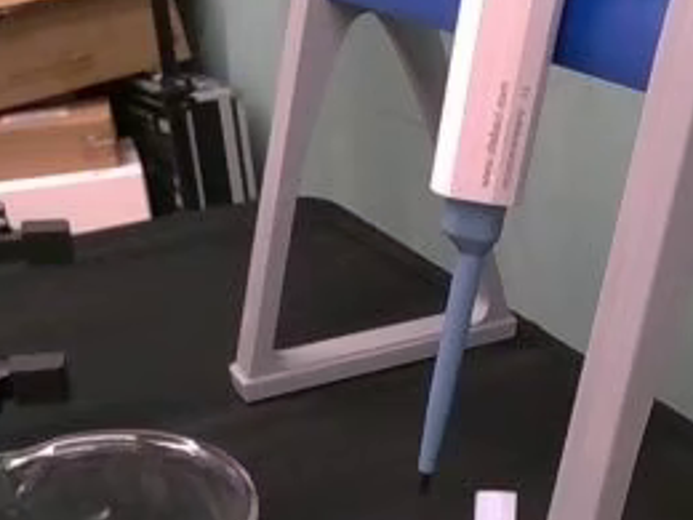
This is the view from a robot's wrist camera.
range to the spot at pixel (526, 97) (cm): 33
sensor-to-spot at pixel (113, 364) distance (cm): 62
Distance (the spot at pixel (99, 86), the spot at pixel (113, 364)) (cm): 141
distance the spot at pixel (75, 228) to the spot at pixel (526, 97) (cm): 158
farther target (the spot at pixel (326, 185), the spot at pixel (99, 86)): spot at pixel (99, 86)
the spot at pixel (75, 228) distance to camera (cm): 183
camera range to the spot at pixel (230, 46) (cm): 185
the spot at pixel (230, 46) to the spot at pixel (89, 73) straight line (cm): 25
